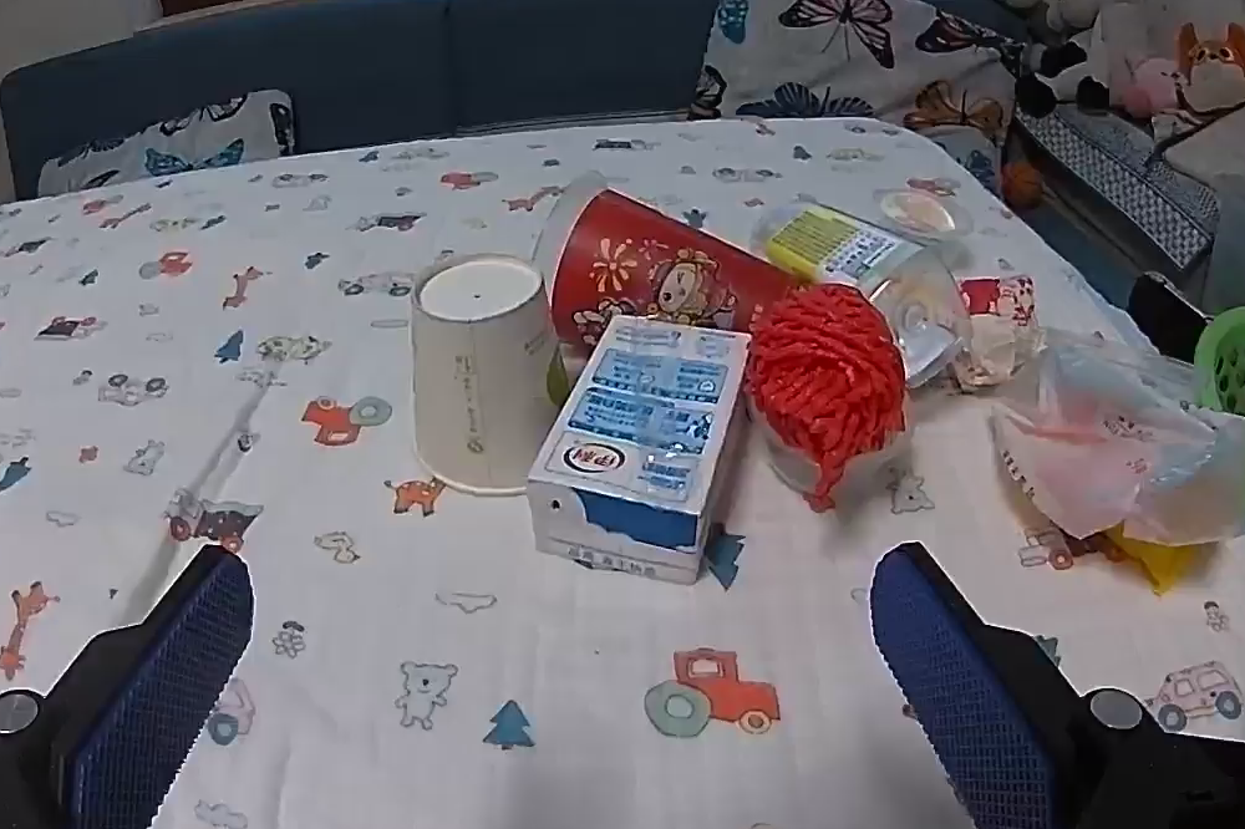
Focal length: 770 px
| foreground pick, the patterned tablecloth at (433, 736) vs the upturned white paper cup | the patterned tablecloth |
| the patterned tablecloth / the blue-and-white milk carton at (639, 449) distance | 0.124 m |
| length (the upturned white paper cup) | 0.098 m |
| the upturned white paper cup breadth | 0.054 m |
